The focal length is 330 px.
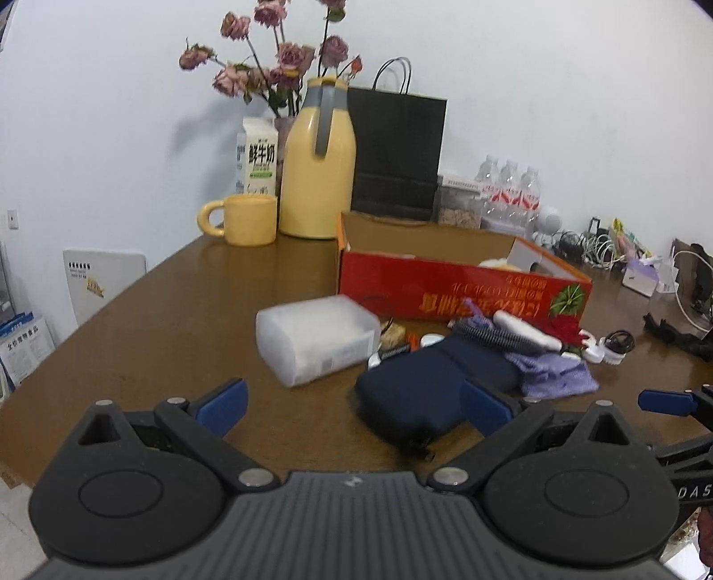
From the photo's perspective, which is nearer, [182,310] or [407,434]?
[407,434]

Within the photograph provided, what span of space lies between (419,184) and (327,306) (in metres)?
0.53

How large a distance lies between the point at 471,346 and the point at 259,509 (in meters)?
0.23

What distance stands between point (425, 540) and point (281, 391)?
0.678 feet

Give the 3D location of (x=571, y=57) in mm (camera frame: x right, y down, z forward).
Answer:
(642, -711, 627)

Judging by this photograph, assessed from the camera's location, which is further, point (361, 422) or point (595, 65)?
point (595, 65)

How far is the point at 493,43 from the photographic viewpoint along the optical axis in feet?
2.11

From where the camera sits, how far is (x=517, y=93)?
699 mm

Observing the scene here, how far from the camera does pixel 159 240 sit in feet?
2.86

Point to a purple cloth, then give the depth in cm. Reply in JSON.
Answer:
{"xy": [552, 372], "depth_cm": 23.8}

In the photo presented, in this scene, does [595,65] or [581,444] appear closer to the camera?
[581,444]

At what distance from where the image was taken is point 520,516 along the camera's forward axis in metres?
0.04

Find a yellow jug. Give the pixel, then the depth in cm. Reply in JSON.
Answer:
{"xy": [317, 164], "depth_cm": 55.6}

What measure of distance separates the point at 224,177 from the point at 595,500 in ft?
3.06

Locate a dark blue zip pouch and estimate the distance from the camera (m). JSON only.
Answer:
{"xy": [423, 388], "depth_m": 0.208}

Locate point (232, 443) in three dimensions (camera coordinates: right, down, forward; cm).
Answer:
(-7.7, 9.1, 18.4)

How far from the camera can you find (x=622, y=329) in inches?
16.03

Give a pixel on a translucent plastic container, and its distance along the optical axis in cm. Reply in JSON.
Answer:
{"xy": [317, 339], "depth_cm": 23.9}

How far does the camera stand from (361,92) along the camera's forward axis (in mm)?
639

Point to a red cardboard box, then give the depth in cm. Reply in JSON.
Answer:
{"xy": [464, 289], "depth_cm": 33.9}

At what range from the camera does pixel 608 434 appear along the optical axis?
0.231ft

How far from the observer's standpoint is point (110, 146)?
0.74m
